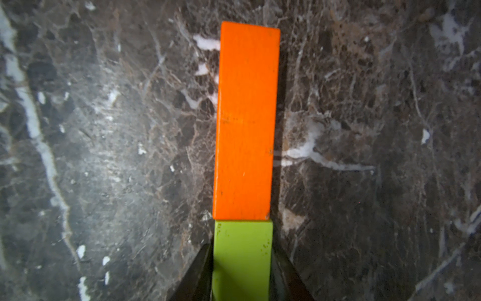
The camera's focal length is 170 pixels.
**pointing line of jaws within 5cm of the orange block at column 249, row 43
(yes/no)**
no

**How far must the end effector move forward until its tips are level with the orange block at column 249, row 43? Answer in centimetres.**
3.2cm

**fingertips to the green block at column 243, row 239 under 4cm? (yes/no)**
yes

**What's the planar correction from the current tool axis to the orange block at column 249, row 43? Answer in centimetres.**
0.5cm right, 9.6cm up

